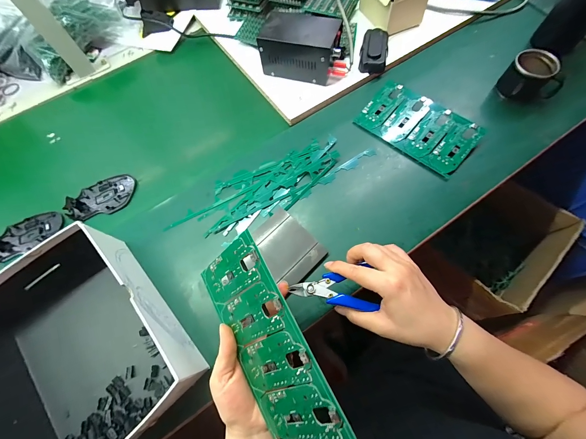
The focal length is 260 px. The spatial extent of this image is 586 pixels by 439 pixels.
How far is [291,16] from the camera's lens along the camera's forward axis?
1.556ft

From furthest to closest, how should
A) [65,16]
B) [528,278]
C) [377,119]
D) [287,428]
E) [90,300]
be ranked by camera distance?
[528,278], [65,16], [377,119], [90,300], [287,428]

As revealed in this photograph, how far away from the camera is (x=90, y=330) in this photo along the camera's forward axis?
0.36 metres

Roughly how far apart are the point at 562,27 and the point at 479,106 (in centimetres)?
17.5

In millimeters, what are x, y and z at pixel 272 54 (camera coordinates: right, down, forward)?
(-37, -309, 481)

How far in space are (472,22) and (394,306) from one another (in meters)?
0.65

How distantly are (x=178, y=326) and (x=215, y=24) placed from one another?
66.6 centimetres

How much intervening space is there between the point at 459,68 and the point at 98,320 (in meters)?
0.77

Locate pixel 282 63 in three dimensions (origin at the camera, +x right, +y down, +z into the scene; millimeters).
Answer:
(-20, -297, 490)

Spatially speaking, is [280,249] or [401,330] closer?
[401,330]

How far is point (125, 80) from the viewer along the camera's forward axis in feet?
1.96

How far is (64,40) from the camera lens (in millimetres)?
527

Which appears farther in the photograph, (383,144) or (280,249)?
(383,144)

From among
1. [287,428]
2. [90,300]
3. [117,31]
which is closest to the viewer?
[287,428]

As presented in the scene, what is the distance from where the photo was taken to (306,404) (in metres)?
0.23

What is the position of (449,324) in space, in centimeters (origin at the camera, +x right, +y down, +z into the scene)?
(15.5, 10.5, 25.5)

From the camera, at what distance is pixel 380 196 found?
1.348ft

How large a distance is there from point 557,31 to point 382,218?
1.538 feet

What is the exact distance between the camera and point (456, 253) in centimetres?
80.8

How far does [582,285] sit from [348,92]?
111.1 cm

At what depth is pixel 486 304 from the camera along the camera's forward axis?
2.277ft

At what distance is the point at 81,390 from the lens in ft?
1.09
